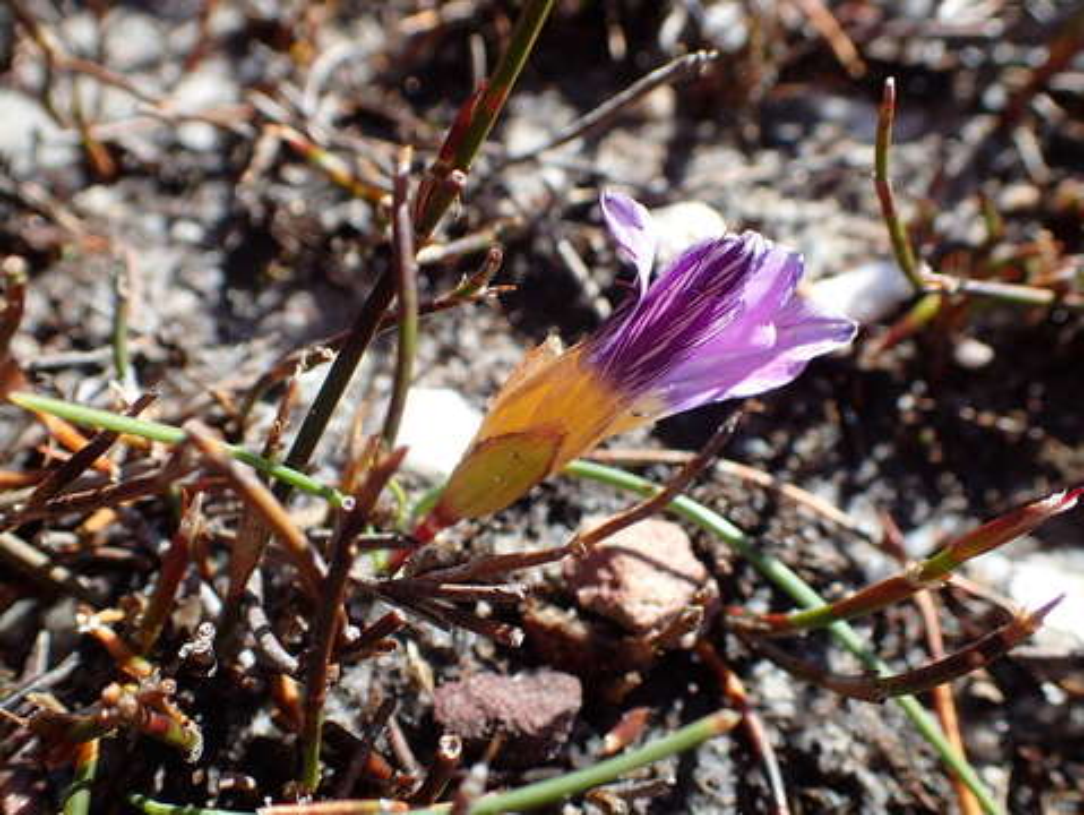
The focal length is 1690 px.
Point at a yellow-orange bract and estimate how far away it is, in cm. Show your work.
Location: (532, 433)
Endpoints: (417, 535), (600, 376)
Span in the image = sqrt((600 - 417)**2 + (535 - 376)**2) = 242 px
True span ~ 1.5 cm
Depth = focal length * true span / span in the image = 1690 * 1.5 / 242 = 10.5 cm
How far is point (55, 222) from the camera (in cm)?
15.6
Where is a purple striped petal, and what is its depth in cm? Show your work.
Location: (716, 327)
Endpoints: (591, 363), (849, 320)
Span in the image = sqrt((849 - 591)**2 + (363 - 320)**2) = 262 px
True span ~ 1.7 cm
Depth = focal length * true span / span in the image = 1690 * 1.7 / 262 = 11.0 cm
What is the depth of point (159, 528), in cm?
13.3
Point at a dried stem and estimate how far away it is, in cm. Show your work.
Location: (331, 612)
Endpoints: (304, 788), (390, 453)
Span in the image = sqrt((390 - 304)**2 + (788 - 453)**2) = 346 px
True span ~ 2.0 cm
Depth = focal length * true span / span in the image = 1690 * 2.0 / 346 = 9.8 cm
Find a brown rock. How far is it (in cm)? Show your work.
Location: (512, 711)
Endpoints: (435, 707), (575, 714)
Span in the image = sqrt((575 - 435)**2 + (714 - 707)**2) = 140 px
True span ~ 1.0 cm
Depth = focal length * true span / span in the image = 1690 * 1.0 / 140 = 12.1 cm
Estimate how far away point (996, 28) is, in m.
0.181
